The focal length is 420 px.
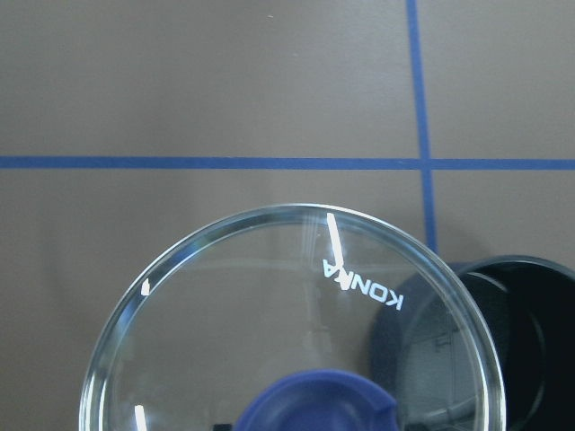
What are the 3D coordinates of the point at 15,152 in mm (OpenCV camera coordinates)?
(-218, -52, 333)

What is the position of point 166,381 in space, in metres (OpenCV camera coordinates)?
(-0.065, 0.088, 0.224)

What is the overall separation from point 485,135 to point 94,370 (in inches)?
13.99

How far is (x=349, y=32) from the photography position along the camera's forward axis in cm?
37.1

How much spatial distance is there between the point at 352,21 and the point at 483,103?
14.0cm

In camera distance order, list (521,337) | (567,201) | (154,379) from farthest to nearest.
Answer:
(567,201)
(521,337)
(154,379)

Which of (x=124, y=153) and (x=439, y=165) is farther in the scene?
(x=439, y=165)

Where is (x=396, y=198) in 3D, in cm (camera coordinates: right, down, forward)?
(9.5, -1.6, 36.2)

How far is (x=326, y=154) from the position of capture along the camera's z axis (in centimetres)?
35.9

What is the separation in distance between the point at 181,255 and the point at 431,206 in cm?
24.0

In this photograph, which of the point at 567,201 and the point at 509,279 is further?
the point at 567,201

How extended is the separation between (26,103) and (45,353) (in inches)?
7.86

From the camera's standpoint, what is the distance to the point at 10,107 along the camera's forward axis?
33.5 cm

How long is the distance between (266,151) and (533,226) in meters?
0.248

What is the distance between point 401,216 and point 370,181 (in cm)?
4.0

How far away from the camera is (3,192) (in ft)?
1.079

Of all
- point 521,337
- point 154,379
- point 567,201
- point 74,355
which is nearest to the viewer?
point 154,379

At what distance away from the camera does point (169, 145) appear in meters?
0.346

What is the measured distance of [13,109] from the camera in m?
0.336

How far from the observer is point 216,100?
13.92 inches

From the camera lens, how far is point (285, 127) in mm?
358

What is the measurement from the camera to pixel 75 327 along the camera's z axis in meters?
0.325

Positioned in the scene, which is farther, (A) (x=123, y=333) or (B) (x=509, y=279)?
(B) (x=509, y=279)
